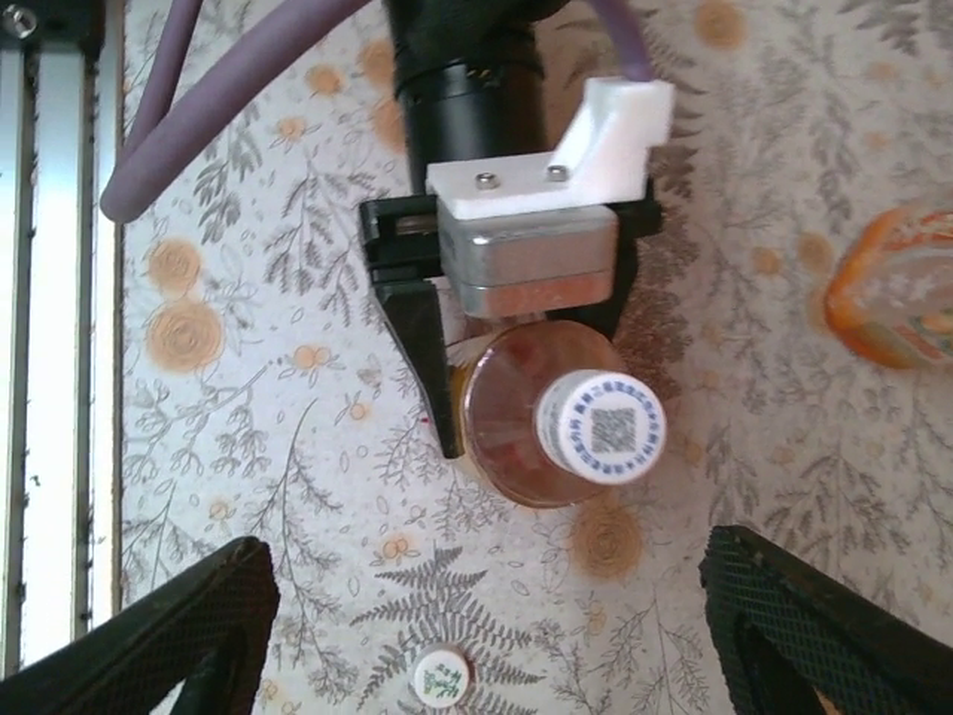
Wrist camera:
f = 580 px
fingertips to the round bottle at x=560, y=428 along approach axis (m): 0.054
TCP approach distance the fern-patterned table cover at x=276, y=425 (m): 0.197
sideways move to the round bottle at x=560, y=428 (m; use signs: + is left): -0.019
fingertip-to-smaller white cap at x=441, y=669 displacement (m; use signs: + is left and down and forward): [+0.022, +0.209, +0.127]
